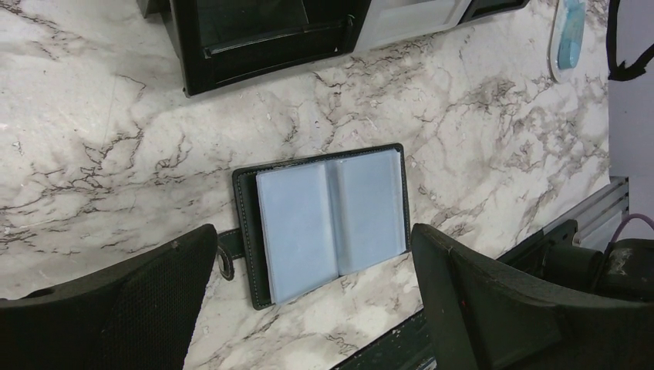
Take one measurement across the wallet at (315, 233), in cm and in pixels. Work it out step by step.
True size: about 9.9 cm
Edges: (303, 158), (324, 284)
Apparent size = sqrt((324 - 303)^2 + (284 - 158)^2) = 128 px
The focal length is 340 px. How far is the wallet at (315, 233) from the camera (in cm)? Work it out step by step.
Distance from the camera = focal length * true size / apparent size = 340 * 9.9 / 128 = 26.3 cm
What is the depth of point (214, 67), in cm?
17.8
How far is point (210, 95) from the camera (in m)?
0.216
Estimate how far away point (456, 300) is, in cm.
10.0
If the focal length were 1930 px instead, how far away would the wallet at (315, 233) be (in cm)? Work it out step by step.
Distance from the camera = focal length * true size / apparent size = 1930 * 9.9 / 128 = 149.3 cm
